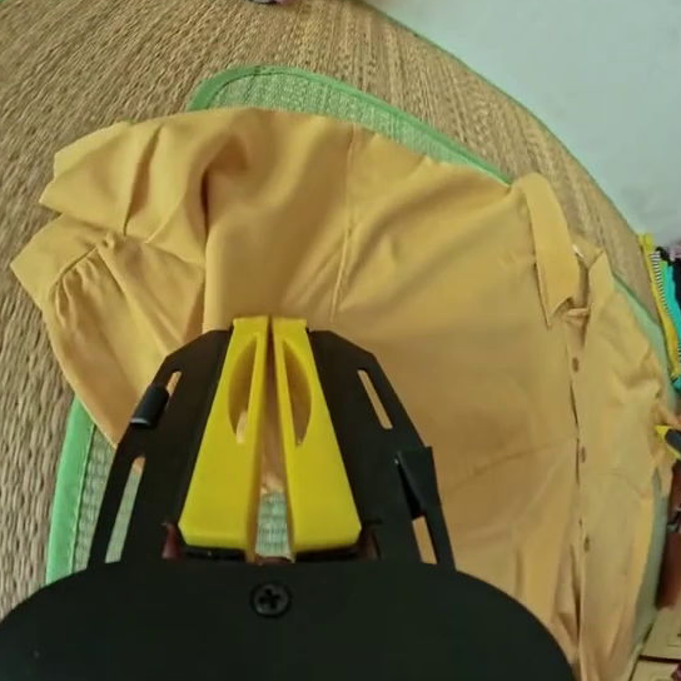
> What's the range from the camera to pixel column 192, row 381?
about 9.0 centimeters
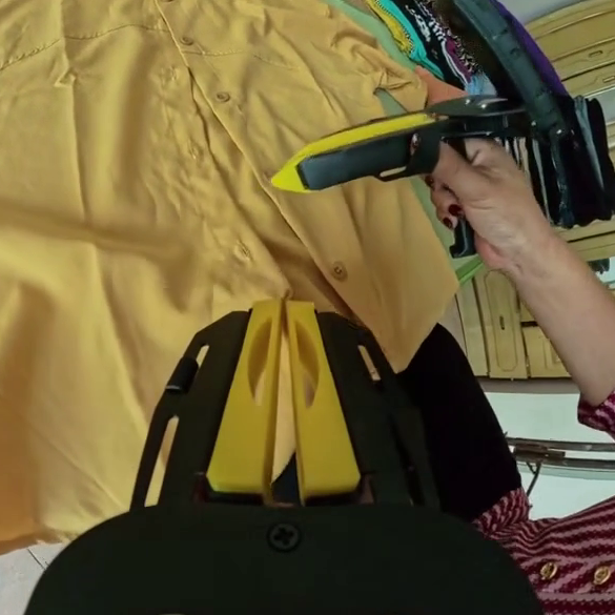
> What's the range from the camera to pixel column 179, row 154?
about 19.8 centimeters
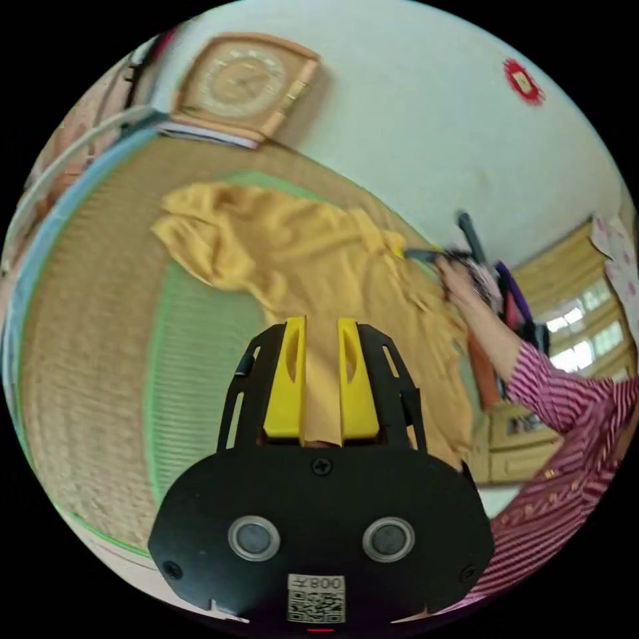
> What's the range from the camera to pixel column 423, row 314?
about 55.1 centimeters
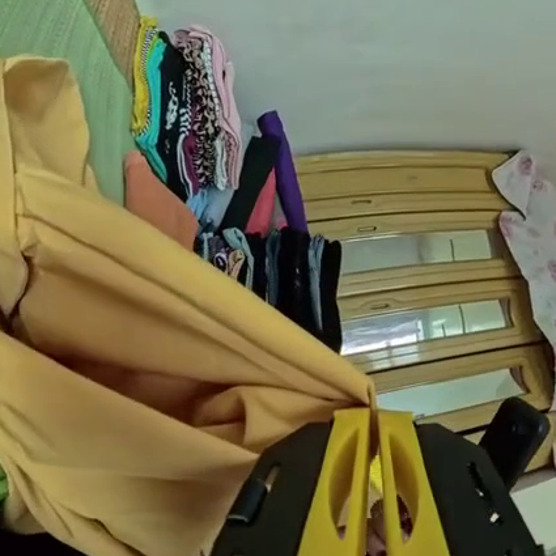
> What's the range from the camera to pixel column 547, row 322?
about 138.8 centimeters
